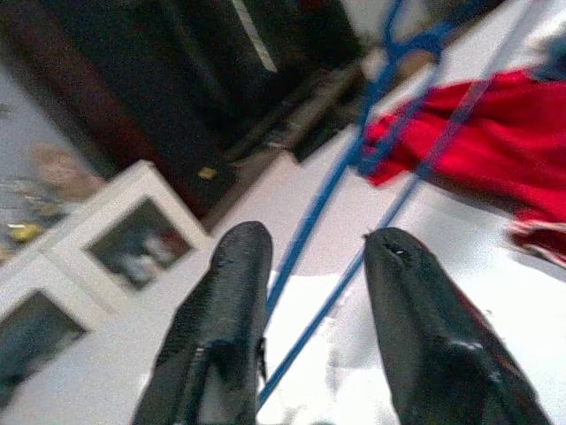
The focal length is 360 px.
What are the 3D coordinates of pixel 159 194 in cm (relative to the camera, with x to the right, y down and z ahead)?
(-38.1, -5.5, 108.4)

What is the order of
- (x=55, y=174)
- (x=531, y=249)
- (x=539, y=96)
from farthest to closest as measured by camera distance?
1. (x=55, y=174)
2. (x=539, y=96)
3. (x=531, y=249)

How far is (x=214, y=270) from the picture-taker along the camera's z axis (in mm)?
75

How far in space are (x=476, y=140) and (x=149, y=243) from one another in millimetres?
949

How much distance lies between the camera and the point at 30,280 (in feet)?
2.763

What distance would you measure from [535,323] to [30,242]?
48.47 inches

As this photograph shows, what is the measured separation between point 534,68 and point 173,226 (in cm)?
96.4

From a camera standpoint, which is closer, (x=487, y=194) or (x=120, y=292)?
(x=487, y=194)

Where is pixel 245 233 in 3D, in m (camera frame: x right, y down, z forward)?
(-0.010, 0.005, 0.091)

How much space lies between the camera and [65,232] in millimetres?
899

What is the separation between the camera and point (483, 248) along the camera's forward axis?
31.8cm

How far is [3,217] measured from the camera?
1061 mm

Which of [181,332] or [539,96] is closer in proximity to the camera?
[181,332]

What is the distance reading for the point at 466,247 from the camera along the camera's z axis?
330 millimetres

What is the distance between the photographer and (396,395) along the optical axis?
76mm

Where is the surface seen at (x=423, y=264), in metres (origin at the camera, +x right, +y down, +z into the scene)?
(0.029, 0.011, 0.076)

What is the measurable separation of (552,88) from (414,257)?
444mm

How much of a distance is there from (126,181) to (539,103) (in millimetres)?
969

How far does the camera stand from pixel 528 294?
10.14 inches

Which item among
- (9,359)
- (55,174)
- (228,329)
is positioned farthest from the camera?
(55,174)

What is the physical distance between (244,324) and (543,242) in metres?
0.300

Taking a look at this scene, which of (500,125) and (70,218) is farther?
(70,218)

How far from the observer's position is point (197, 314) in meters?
0.064
